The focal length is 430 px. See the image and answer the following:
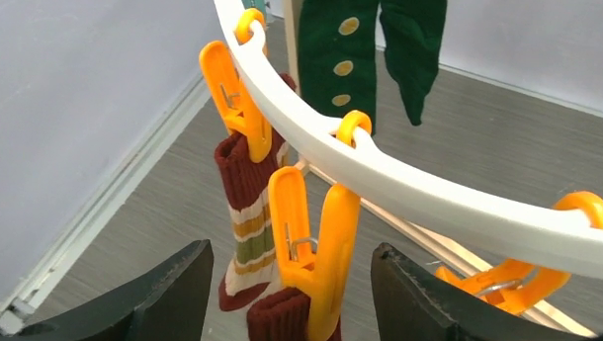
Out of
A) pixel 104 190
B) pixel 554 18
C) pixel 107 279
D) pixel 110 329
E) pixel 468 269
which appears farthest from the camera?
pixel 104 190

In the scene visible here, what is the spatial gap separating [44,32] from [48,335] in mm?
564

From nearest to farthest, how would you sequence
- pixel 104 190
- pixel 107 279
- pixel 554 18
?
pixel 107 279 → pixel 554 18 → pixel 104 190

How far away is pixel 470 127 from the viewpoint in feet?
2.131

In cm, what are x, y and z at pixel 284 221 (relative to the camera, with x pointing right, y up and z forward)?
(-0.6, -1.7, 14.1)

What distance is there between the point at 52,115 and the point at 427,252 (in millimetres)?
524

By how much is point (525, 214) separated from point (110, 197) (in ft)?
2.092

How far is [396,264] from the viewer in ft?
0.375

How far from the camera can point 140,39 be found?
0.655m

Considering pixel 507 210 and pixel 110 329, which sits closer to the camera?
pixel 110 329

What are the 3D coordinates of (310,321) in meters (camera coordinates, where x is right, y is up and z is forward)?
(0.003, -0.048, 0.133)

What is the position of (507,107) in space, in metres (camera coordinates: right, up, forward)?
(0.318, 0.097, 0.668)

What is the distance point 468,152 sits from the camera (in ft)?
2.051

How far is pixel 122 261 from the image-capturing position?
0.565 m

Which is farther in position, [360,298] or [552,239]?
[360,298]

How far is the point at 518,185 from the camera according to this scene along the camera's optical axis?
590 millimetres

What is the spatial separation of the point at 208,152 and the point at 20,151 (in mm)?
246

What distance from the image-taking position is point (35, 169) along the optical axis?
1.871ft

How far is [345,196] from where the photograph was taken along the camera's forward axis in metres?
0.115

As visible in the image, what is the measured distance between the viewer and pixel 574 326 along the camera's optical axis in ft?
1.445

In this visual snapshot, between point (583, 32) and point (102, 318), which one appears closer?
point (102, 318)

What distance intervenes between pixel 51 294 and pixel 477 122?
65.0cm

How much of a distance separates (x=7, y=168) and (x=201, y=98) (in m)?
0.304
